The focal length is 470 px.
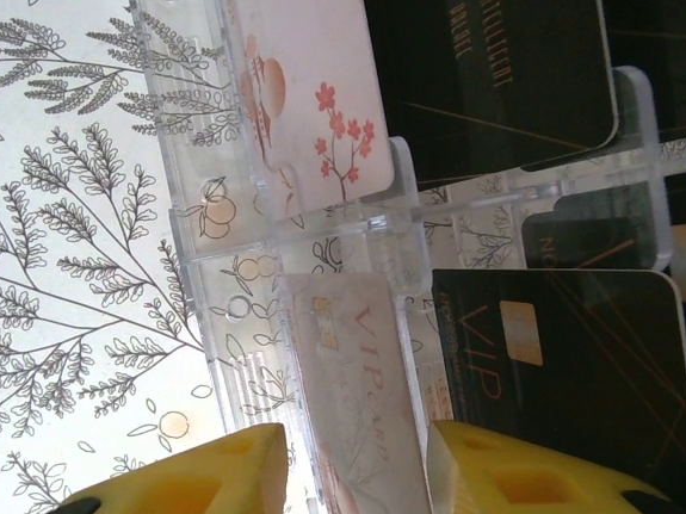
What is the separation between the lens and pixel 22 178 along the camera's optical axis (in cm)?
14.1

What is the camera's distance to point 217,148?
14.4 centimetres

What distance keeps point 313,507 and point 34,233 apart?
0.123 m

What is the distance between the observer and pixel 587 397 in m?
0.069

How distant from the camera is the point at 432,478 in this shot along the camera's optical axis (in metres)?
0.087

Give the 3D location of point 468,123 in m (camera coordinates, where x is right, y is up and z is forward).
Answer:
(0.020, 0.021, 0.074)

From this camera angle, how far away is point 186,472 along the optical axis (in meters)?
0.071

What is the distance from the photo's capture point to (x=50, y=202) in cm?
14.2

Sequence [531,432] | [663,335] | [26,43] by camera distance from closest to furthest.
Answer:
[663,335], [531,432], [26,43]

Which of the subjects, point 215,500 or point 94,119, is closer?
point 215,500

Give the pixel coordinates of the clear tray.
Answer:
[205, 236]

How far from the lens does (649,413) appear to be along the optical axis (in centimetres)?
6.2

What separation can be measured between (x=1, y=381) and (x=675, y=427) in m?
0.171

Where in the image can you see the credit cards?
(492,87)

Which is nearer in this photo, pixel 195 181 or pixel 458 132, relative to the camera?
pixel 458 132

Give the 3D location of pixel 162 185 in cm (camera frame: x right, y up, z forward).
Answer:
(-5.5, 2.2, 14.4)

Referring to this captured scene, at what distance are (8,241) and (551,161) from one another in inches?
5.95

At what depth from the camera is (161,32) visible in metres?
0.142

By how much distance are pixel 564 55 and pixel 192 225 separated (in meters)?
0.114
